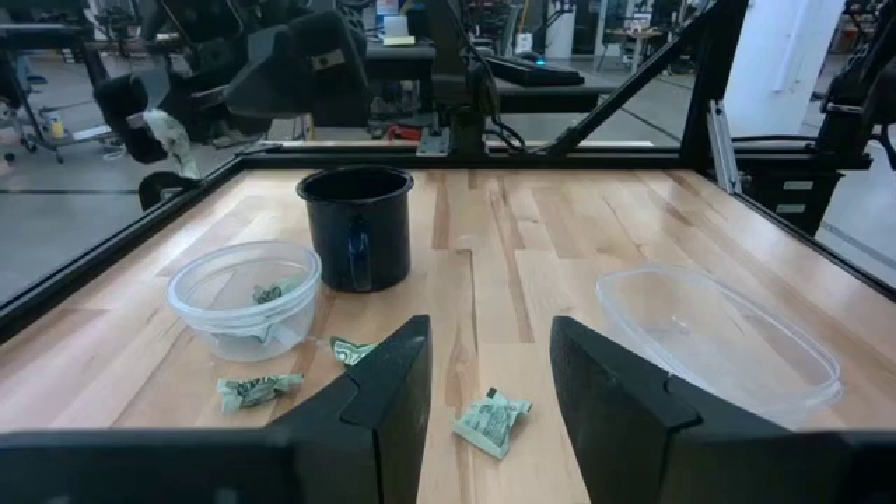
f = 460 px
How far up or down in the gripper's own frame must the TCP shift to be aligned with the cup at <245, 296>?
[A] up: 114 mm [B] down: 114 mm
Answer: [B] down: 114 mm
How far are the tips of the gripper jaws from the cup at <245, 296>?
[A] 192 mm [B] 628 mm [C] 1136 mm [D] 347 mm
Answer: [D] 347 mm
